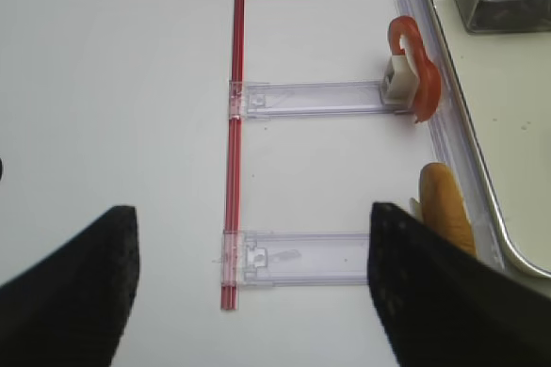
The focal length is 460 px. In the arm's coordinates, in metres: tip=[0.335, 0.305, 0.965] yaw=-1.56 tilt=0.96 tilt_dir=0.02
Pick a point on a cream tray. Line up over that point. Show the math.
Cream tray: pixel (477, 115)
Where the gripper would land: (259, 353)
Gap right in the picture ≈ 0.181 m
Gap up in the picture ≈ 0.172 m
Picture right, in the arm's axes = (cos(yaw), sin(yaw)) = (cos(-1.56), sin(-1.56)) = (0.011, -1.000)
Picture up, in the arm's axes = (-sin(yaw), cos(yaw)) = (1.000, 0.011)
Move = gap right × picture right + gap up × picture up = 0.181 × (0.011, -1.000) + 0.172 × (1.000, 0.011) = (0.174, -0.179) m
Target = tip + move = (0.335, 0.305) + (0.174, -0.179) = (0.509, 0.126) m
Length of the move = √(0.174² + (-0.179)²) = 0.250 m
Already lined up (within 0.02 m)? 0.250 ≥ 0.02, so no
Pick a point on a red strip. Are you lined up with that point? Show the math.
Red strip: pixel (235, 115)
Where the gripper would land: (259, 353)
Gap right in the picture ≈ -0.015 m
Gap up in the picture ≈ 0.181 m
Picture right, in the arm's axes = (cos(yaw), sin(yaw)) = (cos(-1.56), sin(-1.56)) = (0.011, -1.000)
Picture up, in the arm's axes = (-sin(yaw), cos(yaw)) = (1.000, 0.011)
Move = gap right × picture right + gap up × picture up = -0.015 × (0.011, -1.000) + 0.181 × (1.000, 0.011) = (0.181, 0.017) m
Target = tip + move = (0.335, 0.305) + (0.181, 0.017) = (0.516, 0.322) m
Length of the move = √(0.181² + 0.017²) = 0.182 m
Lined up (within 0.02 m)? 0.182 ≥ 0.02, so no
